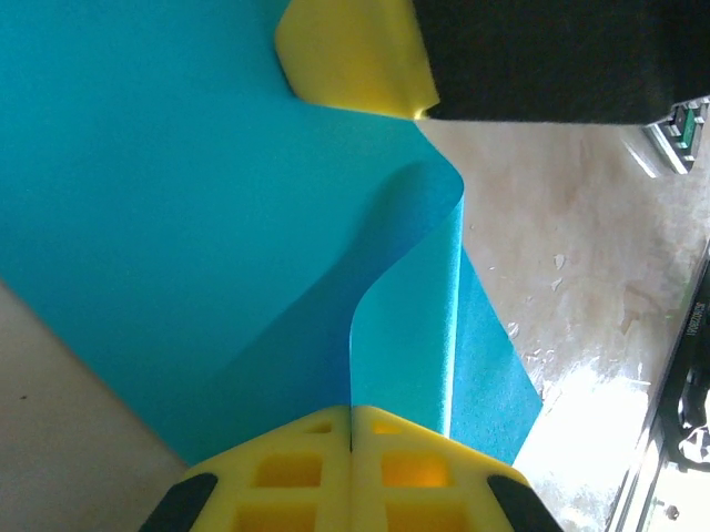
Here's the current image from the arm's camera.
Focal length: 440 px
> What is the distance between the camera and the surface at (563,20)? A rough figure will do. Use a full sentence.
Measured from the camera, the surface at (563,20) is 62 millimetres away.
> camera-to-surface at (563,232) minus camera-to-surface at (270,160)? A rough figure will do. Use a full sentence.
The camera's distance to the surface at (563,232) is greater than its distance to the surface at (270,160) by 96 millimetres.
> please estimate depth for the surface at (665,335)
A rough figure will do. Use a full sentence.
The surface at (665,335) is at a depth of 298 millimetres.
